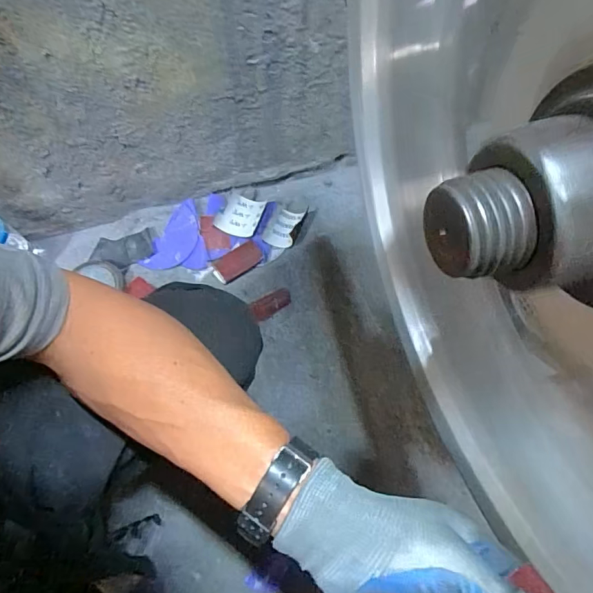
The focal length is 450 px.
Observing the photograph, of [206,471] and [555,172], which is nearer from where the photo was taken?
[555,172]

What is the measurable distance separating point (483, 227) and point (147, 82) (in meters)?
0.65

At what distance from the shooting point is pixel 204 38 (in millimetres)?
627

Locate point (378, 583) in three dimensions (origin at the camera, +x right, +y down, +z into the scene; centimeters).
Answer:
(4.6, 16.2, 25.3)

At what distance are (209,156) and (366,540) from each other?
2.375 feet

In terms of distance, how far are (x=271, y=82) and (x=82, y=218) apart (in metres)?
0.44

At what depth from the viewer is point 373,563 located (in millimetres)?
255

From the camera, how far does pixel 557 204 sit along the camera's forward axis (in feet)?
0.46

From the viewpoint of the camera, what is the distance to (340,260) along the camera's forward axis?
89.7 centimetres

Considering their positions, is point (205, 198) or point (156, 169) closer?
point (156, 169)

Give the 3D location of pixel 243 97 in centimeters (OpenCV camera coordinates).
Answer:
(-8.6, -32.2, 72.6)

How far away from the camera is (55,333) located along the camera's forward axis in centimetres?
31.1

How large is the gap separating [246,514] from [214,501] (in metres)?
0.49

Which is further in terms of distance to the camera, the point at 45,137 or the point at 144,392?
the point at 45,137

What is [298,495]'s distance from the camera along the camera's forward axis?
0.937 feet

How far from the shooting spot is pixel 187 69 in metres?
0.66

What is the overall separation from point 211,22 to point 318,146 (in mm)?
331

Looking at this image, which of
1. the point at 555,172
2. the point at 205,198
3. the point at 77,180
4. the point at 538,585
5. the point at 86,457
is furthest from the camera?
the point at 205,198

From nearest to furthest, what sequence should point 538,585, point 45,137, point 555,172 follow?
point 555,172
point 538,585
point 45,137

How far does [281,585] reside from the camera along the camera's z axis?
68.9 cm

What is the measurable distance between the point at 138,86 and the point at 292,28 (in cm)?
23.9

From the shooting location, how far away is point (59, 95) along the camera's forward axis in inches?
24.92

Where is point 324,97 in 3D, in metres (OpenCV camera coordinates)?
(0.049, -0.348, 0.787)
